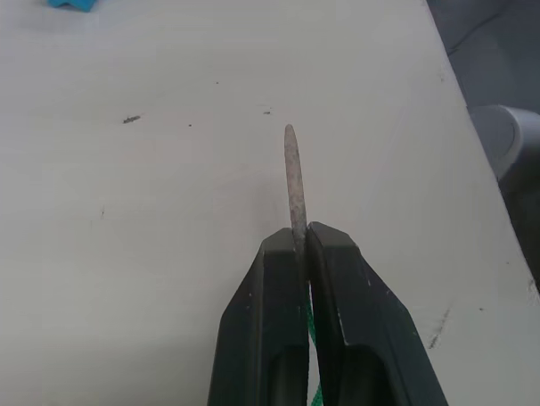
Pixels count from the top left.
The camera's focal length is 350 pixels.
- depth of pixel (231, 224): 5.2 inches
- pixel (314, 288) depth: 3.1 inches
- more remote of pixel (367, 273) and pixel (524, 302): Pixel (524, 302)
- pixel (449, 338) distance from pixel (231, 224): 3.4 inches
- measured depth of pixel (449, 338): 4.6 inches
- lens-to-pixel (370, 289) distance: 2.7 inches
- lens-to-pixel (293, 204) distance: 4.2 inches
